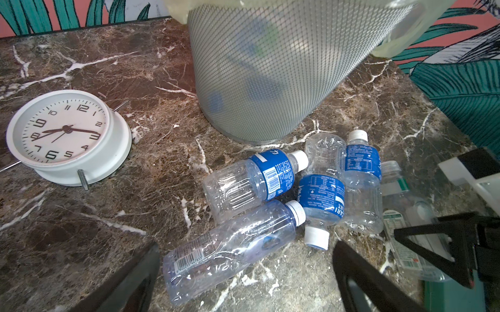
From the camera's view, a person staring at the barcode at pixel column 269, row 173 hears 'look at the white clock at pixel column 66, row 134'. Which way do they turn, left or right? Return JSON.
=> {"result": "left"}
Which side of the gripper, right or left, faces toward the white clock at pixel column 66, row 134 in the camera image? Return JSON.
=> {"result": "left"}
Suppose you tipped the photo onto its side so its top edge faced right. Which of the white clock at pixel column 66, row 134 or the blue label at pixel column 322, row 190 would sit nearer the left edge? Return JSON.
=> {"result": "the blue label"}
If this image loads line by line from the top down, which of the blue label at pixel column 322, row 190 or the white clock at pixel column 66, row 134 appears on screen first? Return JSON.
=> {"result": "the white clock"}
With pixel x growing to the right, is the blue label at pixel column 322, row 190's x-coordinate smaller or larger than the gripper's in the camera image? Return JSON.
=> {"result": "larger"}
